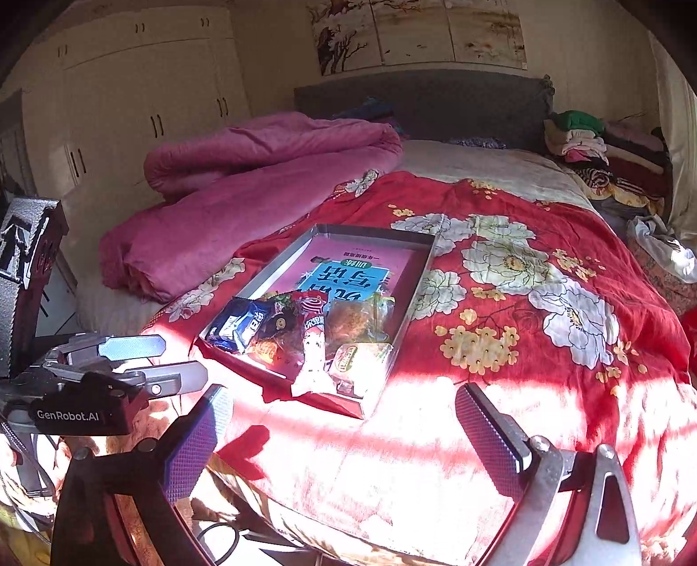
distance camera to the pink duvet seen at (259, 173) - 0.72 meters
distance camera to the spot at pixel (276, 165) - 0.79 meters
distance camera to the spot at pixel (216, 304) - 0.41 meters
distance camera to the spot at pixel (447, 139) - 1.77 meters
